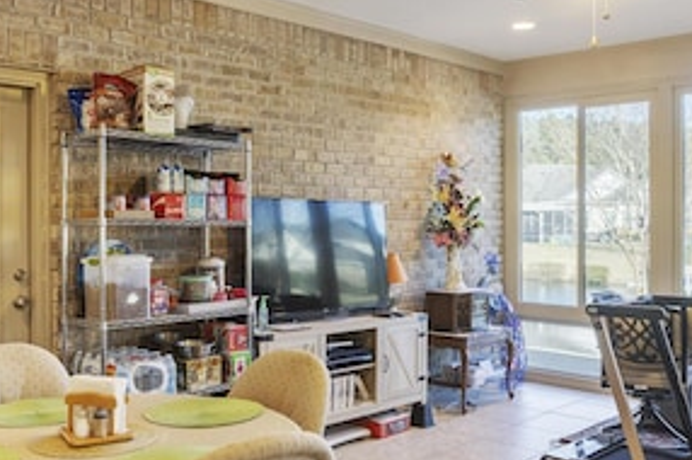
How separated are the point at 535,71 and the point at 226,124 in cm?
318

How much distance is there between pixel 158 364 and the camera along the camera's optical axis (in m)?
3.73

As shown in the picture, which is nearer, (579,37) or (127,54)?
(127,54)

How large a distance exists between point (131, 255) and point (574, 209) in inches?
154

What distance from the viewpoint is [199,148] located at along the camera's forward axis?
14.0 feet

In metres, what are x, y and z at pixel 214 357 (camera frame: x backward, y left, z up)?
(-4.01, 0.71, -0.68)

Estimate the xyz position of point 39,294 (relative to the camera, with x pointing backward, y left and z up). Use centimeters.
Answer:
(-367, 152, -32)

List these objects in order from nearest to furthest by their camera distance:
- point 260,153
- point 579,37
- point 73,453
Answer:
1. point 73,453
2. point 260,153
3. point 579,37

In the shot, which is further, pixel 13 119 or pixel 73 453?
pixel 13 119

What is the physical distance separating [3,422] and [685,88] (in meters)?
5.23

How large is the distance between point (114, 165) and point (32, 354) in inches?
52.2

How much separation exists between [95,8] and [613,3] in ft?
10.4

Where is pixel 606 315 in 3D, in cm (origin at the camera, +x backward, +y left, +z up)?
(-398, -137, -45)

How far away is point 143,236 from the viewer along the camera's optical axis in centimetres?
404

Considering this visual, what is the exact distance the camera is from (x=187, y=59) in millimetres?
4241

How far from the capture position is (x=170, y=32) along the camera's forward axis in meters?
4.16

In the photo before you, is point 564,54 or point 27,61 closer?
point 27,61

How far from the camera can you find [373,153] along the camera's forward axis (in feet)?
17.8

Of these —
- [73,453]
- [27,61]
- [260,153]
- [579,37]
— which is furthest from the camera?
[579,37]

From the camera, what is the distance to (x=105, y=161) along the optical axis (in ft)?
12.1

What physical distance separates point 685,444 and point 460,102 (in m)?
3.06

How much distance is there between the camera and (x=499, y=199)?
261 inches

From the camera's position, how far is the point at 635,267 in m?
5.94
